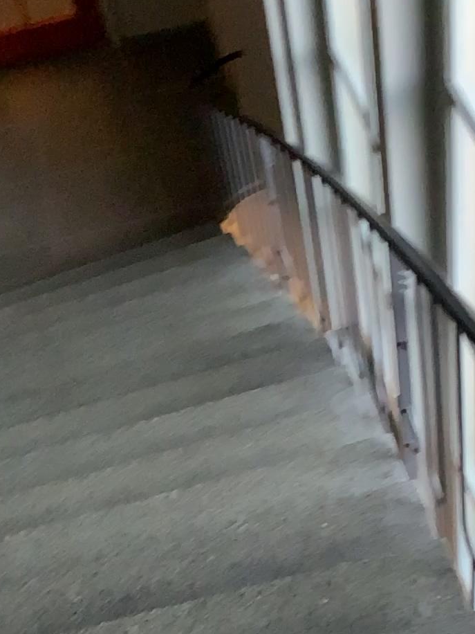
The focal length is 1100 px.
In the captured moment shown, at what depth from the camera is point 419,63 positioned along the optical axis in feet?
10.6

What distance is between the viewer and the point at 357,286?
154 inches

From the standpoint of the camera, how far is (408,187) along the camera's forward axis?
11.8 feet

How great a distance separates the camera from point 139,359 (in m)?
4.73

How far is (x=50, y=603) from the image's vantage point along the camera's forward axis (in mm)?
2937

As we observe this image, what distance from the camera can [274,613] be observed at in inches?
105

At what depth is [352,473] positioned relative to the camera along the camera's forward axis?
3.29m

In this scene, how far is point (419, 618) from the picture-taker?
2.51m

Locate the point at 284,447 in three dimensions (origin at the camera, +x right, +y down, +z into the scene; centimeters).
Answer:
(15, 43, 358)

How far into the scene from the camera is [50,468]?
3851 millimetres
